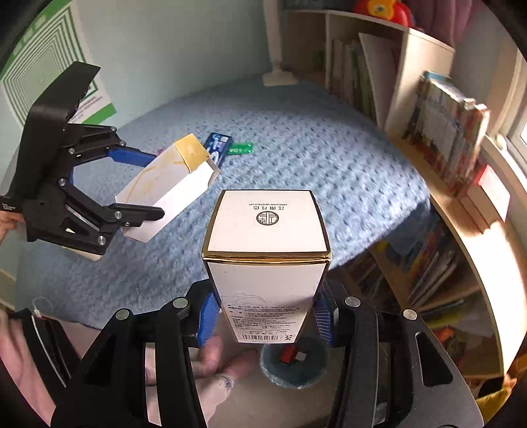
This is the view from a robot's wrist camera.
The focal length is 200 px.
What width must the gripper clear to close on the white barcode box seen at (266, 254)?
=> About 48 mm.
